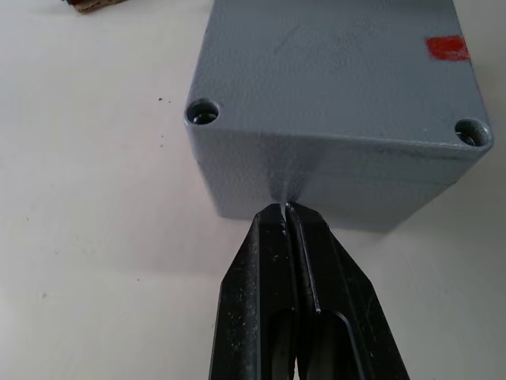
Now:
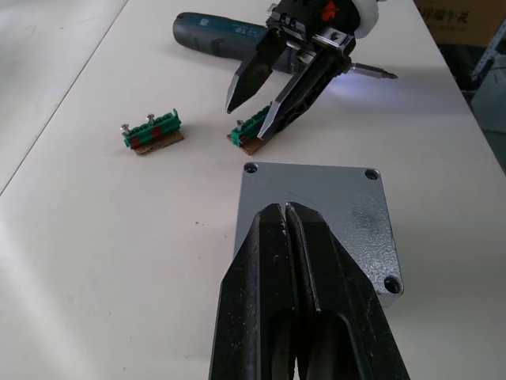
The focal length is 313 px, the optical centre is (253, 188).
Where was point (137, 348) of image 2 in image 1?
[64, 269]
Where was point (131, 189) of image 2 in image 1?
[68, 58]
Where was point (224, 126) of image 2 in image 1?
out of view
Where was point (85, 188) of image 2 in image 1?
[2, 56]
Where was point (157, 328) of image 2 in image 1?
[96, 240]
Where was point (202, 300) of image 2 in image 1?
[163, 202]
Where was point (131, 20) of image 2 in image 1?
out of view
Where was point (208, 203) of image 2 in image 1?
[178, 73]
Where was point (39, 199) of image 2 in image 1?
out of view
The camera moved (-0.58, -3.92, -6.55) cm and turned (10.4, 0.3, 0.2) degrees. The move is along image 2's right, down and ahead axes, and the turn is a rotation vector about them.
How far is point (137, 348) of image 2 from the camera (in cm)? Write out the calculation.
Match in image 1: (64, 269)
Lens distortion: small
With the camera's turn undone = (64, 269) rotated by (-10.4, -0.3, -0.2) degrees = (49, 334)
Shift in x = 49 - 137 = -88 px
Pixels from centre = 49 - 253 = -204 px
Depth = (focal length * move right - pixels from centre * move ahead) / shift = (313 * (-0.58) - (-204) * (-6.55)) / (-88) = (-181.54 - 1336.2) / (-88) = -1517.74 / (-88) = 17.2 cm
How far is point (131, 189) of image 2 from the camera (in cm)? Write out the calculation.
Match in image 1: (68, 58)
Lens distortion: small
With the camera's turn undone = (68, 58) rotated by (-10.4, -0.3, -0.2) degrees = (76, 121)
Shift in y = 121 - 189 = -68 px
Pixels from centre = 121 - 188 = -67 px
Depth = (focal length * move down - pixels from centre * move ahead) / shift = (313 * (-3.92) - (-67) * (-6.55)) / (-68) = (-1226.96 - 438.85) / (-68) = -1665.81 / (-68) = 24.5 cm
